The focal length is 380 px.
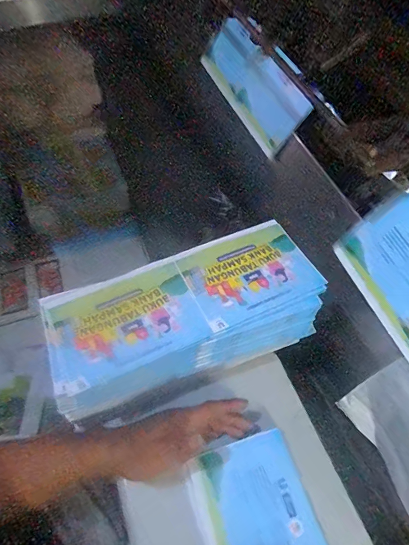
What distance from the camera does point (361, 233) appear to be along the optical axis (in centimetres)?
47.3

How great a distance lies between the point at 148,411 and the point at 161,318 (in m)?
0.128

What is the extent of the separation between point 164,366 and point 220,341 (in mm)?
68

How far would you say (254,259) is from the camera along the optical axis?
467 mm

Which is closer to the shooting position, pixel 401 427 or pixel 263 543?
pixel 263 543

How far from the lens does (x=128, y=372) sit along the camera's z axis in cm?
39.5

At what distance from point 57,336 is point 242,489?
0.268m

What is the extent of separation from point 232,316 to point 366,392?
0.795 feet

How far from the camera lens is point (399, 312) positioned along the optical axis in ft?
1.445

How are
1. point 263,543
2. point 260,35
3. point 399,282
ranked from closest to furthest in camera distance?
point 263,543 < point 399,282 < point 260,35

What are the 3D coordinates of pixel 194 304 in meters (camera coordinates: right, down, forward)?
(-0.012, 0.036, 0.430)

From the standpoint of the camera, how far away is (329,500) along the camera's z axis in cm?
48.9

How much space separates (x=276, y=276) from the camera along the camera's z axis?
0.453 m

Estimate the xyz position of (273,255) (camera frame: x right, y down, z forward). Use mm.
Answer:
(88, -22, 475)

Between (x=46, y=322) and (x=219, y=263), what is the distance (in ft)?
0.692

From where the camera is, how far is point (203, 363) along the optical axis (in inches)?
17.57

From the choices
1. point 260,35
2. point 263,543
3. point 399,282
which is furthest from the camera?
point 260,35

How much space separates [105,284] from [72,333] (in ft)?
0.226

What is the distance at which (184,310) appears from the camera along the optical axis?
42.5 centimetres

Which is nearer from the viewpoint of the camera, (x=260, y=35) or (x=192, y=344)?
(x=192, y=344)

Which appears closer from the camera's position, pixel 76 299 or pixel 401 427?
pixel 76 299

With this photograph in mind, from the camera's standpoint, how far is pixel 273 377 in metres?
0.521

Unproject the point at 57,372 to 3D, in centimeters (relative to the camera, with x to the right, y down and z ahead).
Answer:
(-15.0, 10.2, 38.2)
